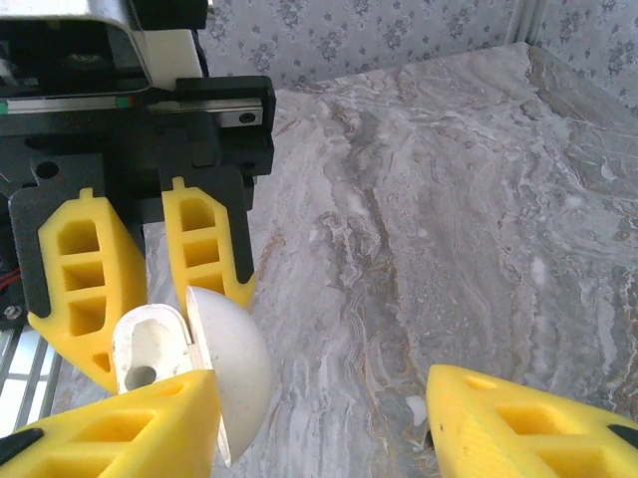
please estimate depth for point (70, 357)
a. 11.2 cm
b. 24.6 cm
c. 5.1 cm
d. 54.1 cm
a. 11.2 cm

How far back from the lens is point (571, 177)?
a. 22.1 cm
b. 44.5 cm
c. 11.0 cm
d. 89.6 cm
b. 44.5 cm

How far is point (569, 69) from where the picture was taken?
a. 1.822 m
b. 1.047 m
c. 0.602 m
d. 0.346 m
c. 0.602 m

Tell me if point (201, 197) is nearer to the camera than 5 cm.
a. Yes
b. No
b. No

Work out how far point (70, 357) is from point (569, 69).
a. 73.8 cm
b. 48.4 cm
a. 73.8 cm

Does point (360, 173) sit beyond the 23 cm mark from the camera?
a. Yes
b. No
a. Yes

